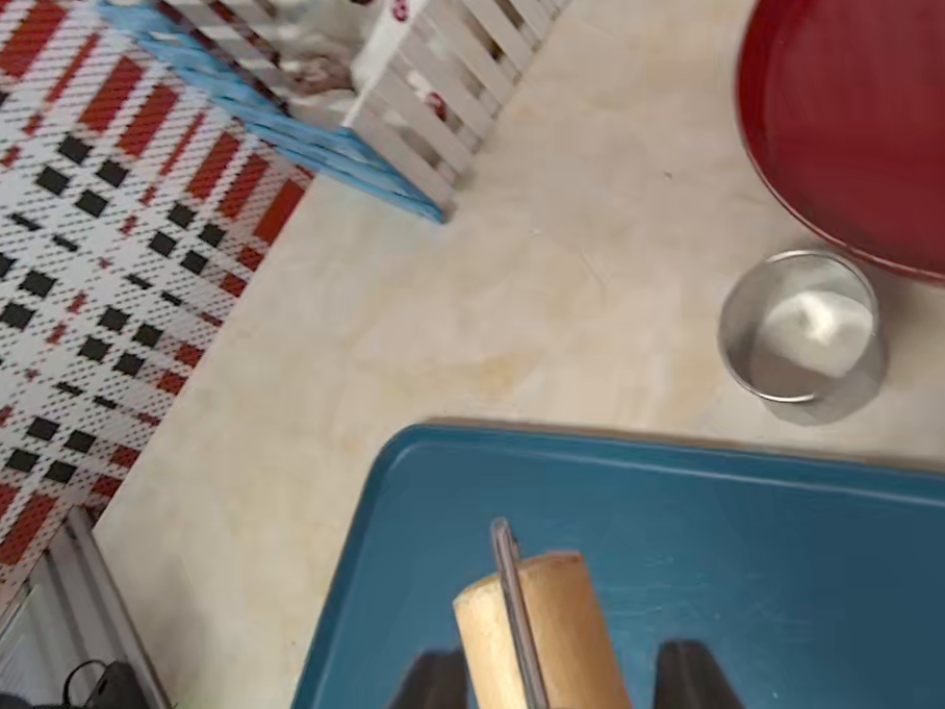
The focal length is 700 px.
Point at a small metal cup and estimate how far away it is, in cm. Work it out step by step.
Position in the image: (799, 314)
Endpoints: (787, 251), (814, 423)
Apparent size = √((814 − 787)² + (423 − 251)²) = 174 px
True size ≈ 8.4 cm
Depth = focal length × true size / apparent size = 700 × 8.4 / 174 = 33.8 cm
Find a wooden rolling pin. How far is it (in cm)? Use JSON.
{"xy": [570, 669], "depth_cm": 13.4}
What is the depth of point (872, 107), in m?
0.382
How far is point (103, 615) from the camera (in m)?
0.573
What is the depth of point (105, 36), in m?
0.604
